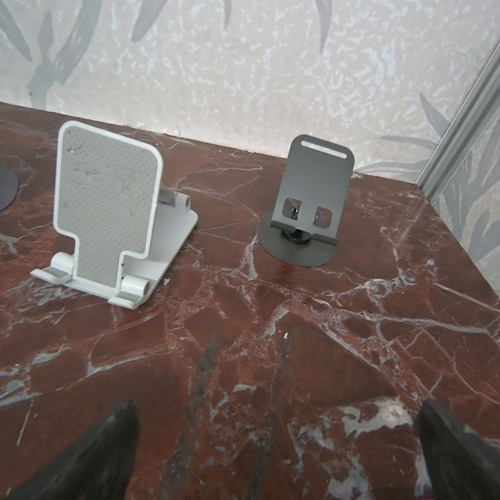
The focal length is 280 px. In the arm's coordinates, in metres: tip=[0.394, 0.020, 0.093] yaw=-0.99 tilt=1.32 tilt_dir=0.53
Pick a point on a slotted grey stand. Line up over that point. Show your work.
Slotted grey stand: pixel (317, 186)
Spot straight below the gripper: (241, 481)
Error right in the picture ≈ 0.044 m
Error up in the picture ≈ 0.183 m
Picture right, in the arm's axes = (cos(yaw), sin(yaw)) = (cos(-0.99), sin(-0.99)) = (0.549, -0.836)
Picture up, in the arm's axes = (-sin(yaw), cos(yaw)) = (0.836, 0.549)
Move = error right * picture right + error up * picture up = 0.044 * (0.549, -0.836) + 0.183 * (0.836, 0.549) = (0.177, 0.064) m
Target = tip + move = (0.394, 0.020) + (0.177, 0.064) = (0.571, 0.084) m
Distance to move = sqrt(0.177^2 + 0.064^2) = 0.188 m
Lined up to begin with (within 0.02 m)? 0.188 >= 0.02, so no
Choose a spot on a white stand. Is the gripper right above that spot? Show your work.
White stand: pixel (110, 207)
Spot straight below the gripper: (241, 481)
Error right in the picture ≈ -0.100 m
Error up in the picture ≈ 0.115 m
Picture right, in the arm's axes = (cos(yaw), sin(yaw)) = (cos(-0.99), sin(-0.99)) = (0.549, -0.836)
Picture up, in the arm's axes = (-sin(yaw), cos(yaw)) = (0.836, 0.549)
Move = error right * picture right + error up * picture up = -0.100 * (0.549, -0.836) + 0.115 * (0.836, 0.549) = (0.041, 0.147) m
Target = tip + move = (0.394, 0.020) + (0.041, 0.147) = (0.435, 0.167) m
Distance to move = sqrt(0.041^2 + 0.147^2) = 0.153 m
Lined up (within 0.02 m)? 0.153 >= 0.02, so no
